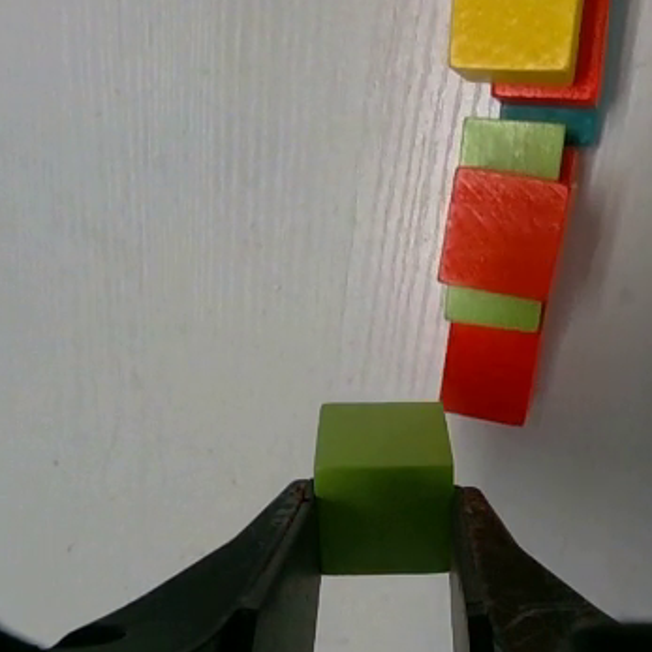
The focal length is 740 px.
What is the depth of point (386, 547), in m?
0.14
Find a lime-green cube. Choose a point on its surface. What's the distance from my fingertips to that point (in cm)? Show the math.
Where the fingertips would meet: at (387, 503), depth: about 14.9 cm
Lime-green cube: at (384, 459), depth: about 13.6 cm
Ahead = object depth - fingertip depth = 13.6 - 14.9 = -1.3 cm
Right of the fingertips: about 0.0 cm
Down from the fingertips: about -1.0 cm
Total distance = sqrt(ahead^2 + right^2 + down^2) = sqrt((-1.3)^2 + 0.0^2 + (-1.0)^2) = 1.6 cm
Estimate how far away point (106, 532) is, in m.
0.29
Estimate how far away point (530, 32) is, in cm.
14.3
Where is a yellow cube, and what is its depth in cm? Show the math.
Position in the image: (517, 10)
Edges: (453, 16), (579, 25)
Apparent size = sqrt((579 - 453)^2 + (25 - 16)^2) = 126 px
Real size: about 2.5 cm
Depth = focal length * real size / apparent size = 740 * 2.5 / 126 = 14.7 cm
